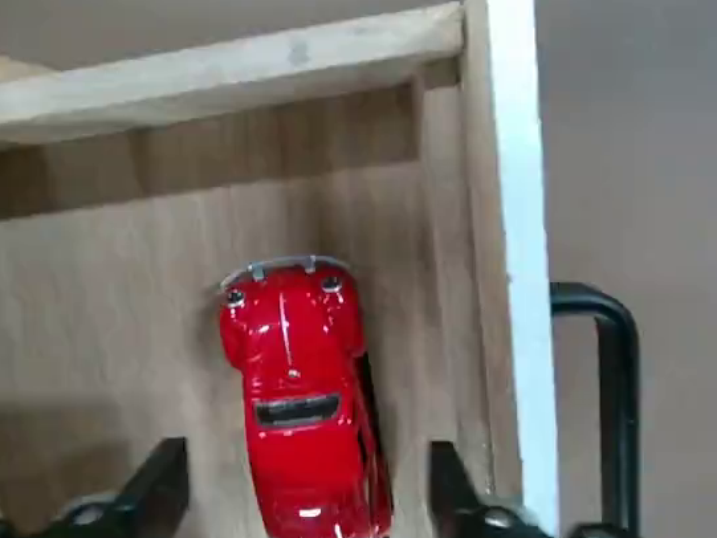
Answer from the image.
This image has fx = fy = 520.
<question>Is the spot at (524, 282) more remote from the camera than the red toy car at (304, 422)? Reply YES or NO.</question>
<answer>NO</answer>
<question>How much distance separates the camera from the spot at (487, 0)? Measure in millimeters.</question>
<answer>101 millimeters.</answer>
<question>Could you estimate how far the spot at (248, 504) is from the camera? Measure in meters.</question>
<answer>0.188 meters, roughly.</answer>
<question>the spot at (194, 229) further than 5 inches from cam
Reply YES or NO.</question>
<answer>YES</answer>
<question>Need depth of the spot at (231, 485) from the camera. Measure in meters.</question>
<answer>Approximately 0.186 meters.</answer>
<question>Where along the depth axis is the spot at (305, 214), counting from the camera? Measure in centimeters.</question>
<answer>Roughly 16.5 centimeters from the viewpoint.</answer>
